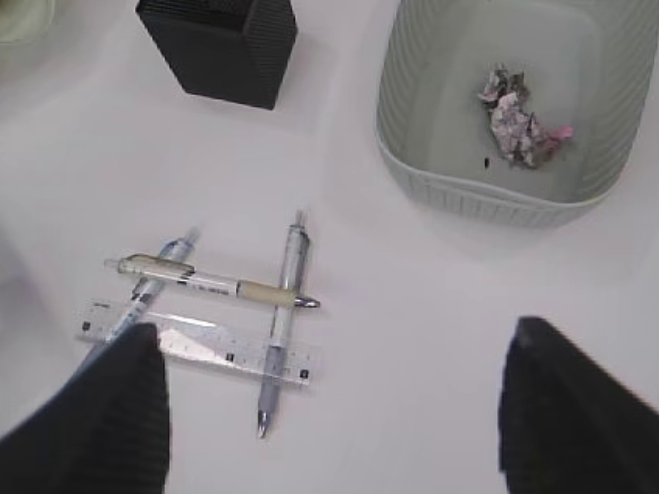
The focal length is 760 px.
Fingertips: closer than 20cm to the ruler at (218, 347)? Nope
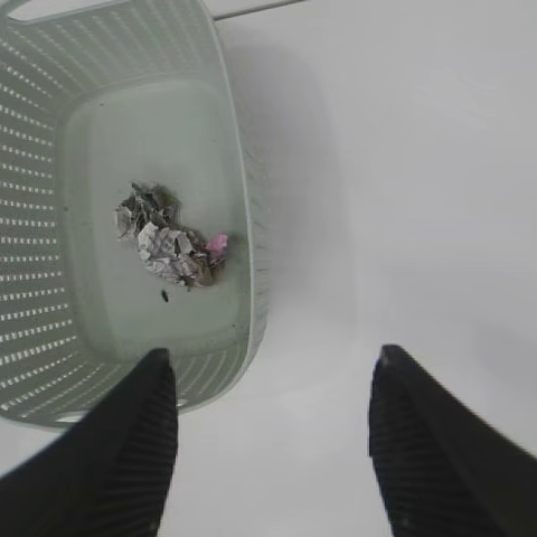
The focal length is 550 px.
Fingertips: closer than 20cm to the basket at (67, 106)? Nope
